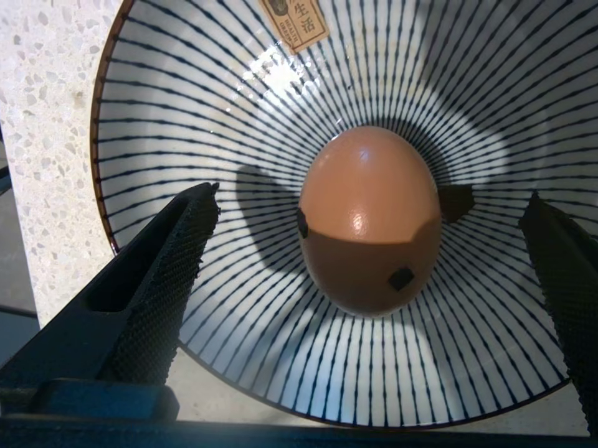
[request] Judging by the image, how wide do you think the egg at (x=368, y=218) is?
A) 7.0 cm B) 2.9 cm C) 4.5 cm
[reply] C
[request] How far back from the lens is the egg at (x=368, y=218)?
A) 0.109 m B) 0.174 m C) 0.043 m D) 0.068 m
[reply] A
